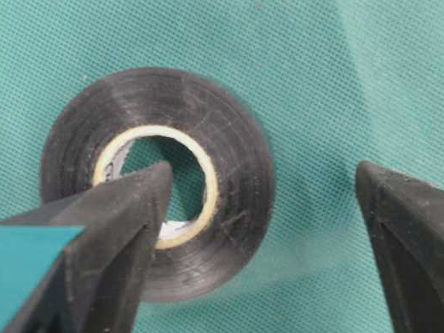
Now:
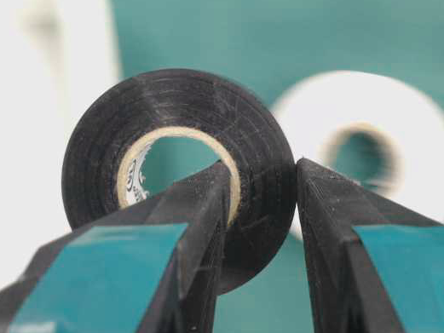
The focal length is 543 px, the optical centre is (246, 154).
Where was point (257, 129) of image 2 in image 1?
moved
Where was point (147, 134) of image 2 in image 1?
moved
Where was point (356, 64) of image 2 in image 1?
out of view
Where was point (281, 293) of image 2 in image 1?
out of view
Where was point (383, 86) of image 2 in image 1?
out of view
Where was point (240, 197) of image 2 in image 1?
moved
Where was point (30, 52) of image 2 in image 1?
out of view
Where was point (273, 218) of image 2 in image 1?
moved
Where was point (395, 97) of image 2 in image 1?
out of view
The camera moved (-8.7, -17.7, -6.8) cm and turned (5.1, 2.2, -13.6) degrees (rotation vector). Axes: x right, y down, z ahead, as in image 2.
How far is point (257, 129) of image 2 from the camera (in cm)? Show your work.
In image 1: it moved, so can't triangulate
Depth by eye ≈ 15.3 cm
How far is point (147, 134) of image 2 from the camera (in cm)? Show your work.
In image 1: it moved, so can't triangulate
Depth by eye ≈ 15.4 cm
